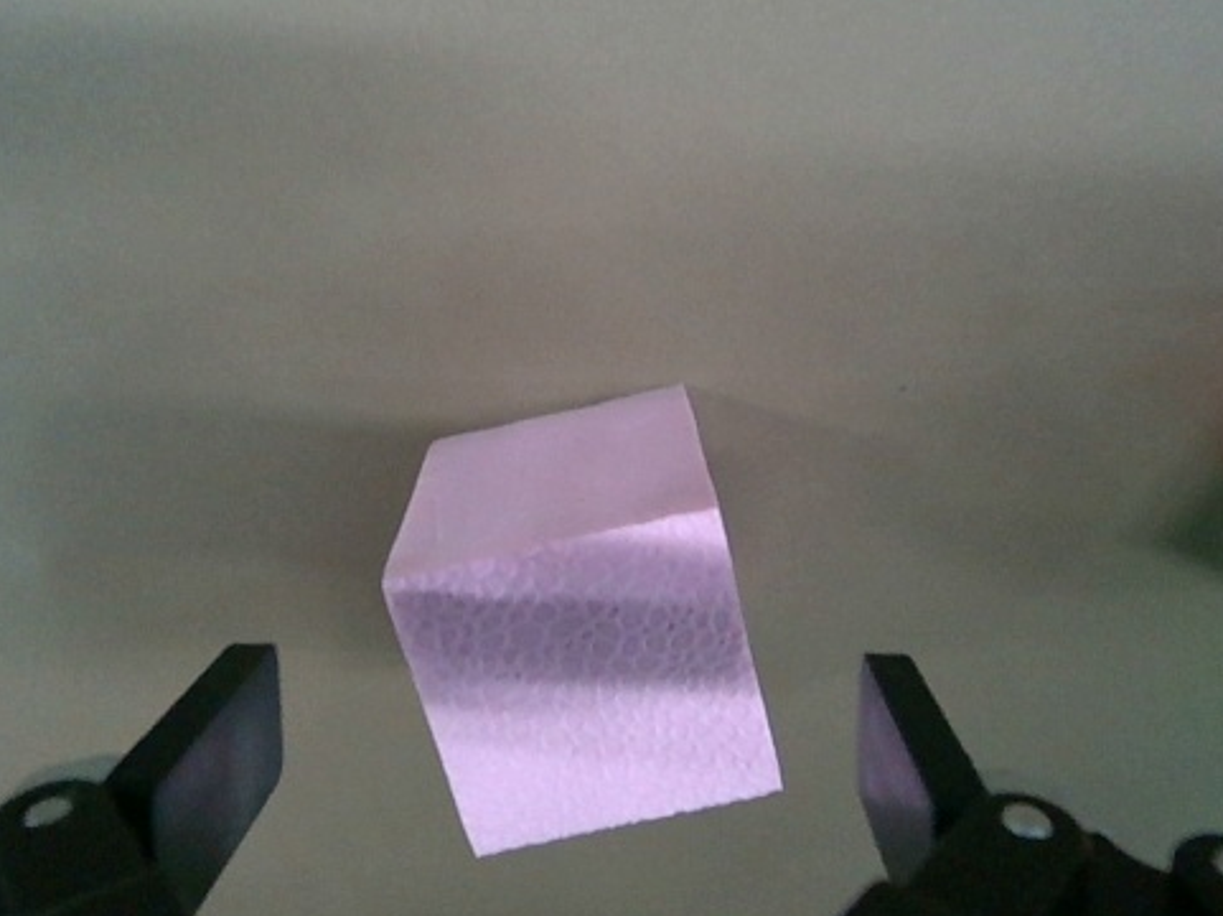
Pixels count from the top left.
the pale pink block at (x=560, y=591) grasp width (millimetres): 56
